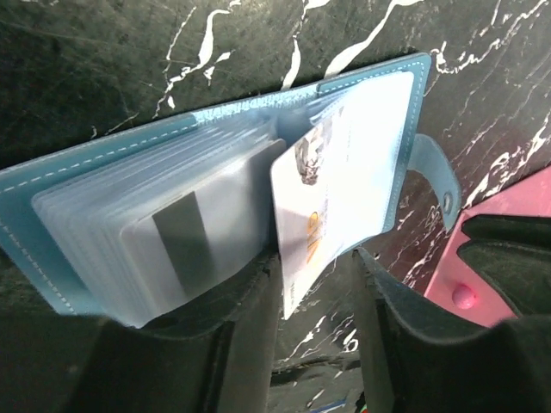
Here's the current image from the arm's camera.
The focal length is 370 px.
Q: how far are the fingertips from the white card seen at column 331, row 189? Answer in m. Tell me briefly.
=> Close to 0.027 m.
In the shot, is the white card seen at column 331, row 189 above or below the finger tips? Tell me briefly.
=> In the shot, the white card seen at column 331, row 189 is above the finger tips.
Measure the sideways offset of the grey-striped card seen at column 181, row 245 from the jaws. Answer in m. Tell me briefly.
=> Close to 0.038 m to the left.
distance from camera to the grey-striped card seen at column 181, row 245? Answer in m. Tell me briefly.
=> It's roughly 0.108 m from the lens.
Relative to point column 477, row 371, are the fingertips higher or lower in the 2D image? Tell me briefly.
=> The fingertips are higher in the 2D image.
